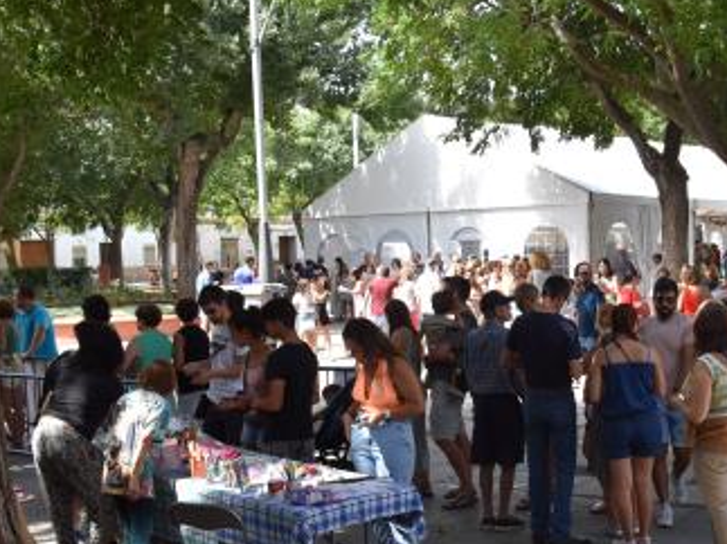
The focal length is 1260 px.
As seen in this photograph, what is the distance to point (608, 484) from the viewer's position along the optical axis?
8074mm

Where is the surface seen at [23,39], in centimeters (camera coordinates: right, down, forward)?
(-325, -224, 1262)

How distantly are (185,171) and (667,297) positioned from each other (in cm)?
2280

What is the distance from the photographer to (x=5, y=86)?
19.0 m

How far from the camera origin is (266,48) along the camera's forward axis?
28.4 m

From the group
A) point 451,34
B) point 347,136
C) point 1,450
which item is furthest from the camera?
point 347,136

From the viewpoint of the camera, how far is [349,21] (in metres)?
25.8

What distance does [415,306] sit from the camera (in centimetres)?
1815

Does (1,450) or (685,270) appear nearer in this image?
(1,450)

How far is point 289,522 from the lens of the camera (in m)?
6.14

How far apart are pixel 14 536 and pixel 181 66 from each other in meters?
19.2

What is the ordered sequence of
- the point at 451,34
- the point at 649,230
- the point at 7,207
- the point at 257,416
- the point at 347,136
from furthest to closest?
the point at 347,136
the point at 7,207
the point at 649,230
the point at 451,34
the point at 257,416

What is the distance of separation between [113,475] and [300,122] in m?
45.0

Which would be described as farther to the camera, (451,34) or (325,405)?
(451,34)

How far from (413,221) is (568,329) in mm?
19092

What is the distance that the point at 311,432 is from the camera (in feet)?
27.1

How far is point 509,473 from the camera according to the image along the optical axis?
866cm

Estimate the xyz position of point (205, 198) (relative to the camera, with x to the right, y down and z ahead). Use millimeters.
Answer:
(-7163, -3325, 58805)

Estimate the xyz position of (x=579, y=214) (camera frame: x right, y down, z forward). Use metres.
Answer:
(4.19, -1.12, 24.21)

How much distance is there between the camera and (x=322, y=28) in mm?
29000

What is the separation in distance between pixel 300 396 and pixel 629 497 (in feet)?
7.17

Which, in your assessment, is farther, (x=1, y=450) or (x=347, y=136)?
(x=347, y=136)

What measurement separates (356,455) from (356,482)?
1.03 metres
